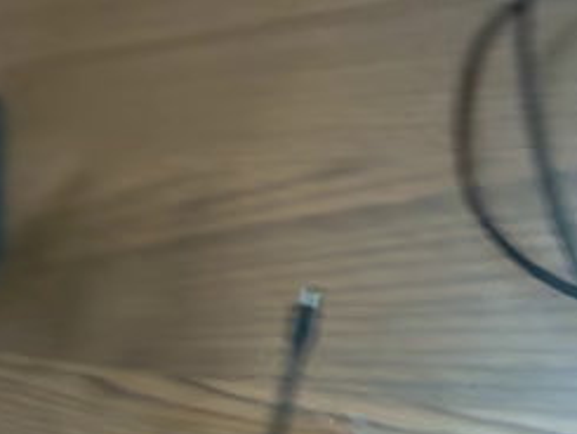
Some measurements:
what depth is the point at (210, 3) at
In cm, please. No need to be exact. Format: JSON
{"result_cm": 49}
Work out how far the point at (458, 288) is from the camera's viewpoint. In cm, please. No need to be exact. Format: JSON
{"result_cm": 36}
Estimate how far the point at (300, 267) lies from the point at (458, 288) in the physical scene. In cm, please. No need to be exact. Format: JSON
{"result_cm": 8}
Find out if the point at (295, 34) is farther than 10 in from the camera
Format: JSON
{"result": true}
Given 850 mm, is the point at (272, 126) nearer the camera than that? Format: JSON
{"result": true}
